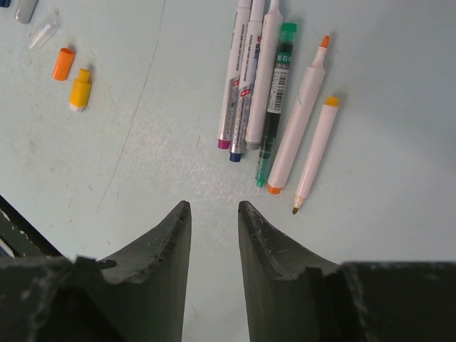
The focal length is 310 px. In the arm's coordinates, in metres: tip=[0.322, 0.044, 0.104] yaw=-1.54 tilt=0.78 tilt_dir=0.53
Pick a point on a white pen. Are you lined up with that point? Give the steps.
White pen: at (242, 14)
Where the gripper would land if it went straight down: (268, 170)
Offset right in the picture ≈ -0.018 m
Offset up in the picture ≈ 0.110 m
Picture right, in the arm's axes = (cos(yaw), sin(yaw)) = (cos(-1.54), sin(-1.54)) = (0.031, -1.000)
Picture up, in the arm's axes = (-sin(yaw), cos(yaw)) = (1.000, 0.031)
Move = offset right × picture right + offset up × picture up = -0.018 × (0.031, -1.000) + 0.110 × (1.000, 0.031) = (0.109, 0.021) m
Goal = tip + move = (0.322, 0.044) + (0.109, 0.021) = (0.431, 0.065) m
Distance to move = √(0.109² + 0.021²) = 0.111 m
Lined up (within 0.02 m)? 0.111 ≥ 0.02, so no
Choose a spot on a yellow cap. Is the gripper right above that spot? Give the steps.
Yellow cap: at (80, 89)
Where the gripper would land if it went straight down: (268, 170)
Offset right in the picture ≈ -0.179 m
Offset up in the picture ≈ 0.066 m
Picture right, in the arm's axes = (cos(yaw), sin(yaw)) = (cos(-1.54), sin(-1.54)) = (0.031, -1.000)
Picture up, in the arm's axes = (-sin(yaw), cos(yaw)) = (1.000, 0.031)
Move = offset right × picture right + offset up × picture up = -0.179 × (0.031, -1.000) + 0.066 × (1.000, 0.031) = (0.060, 0.181) m
Goal = tip + move = (0.322, 0.044) + (0.060, 0.181) = (0.382, 0.225) m
Distance to move = √(0.060² + 0.181²) = 0.191 m
Lined up (within 0.02 m)? 0.191 ≥ 0.02, so no
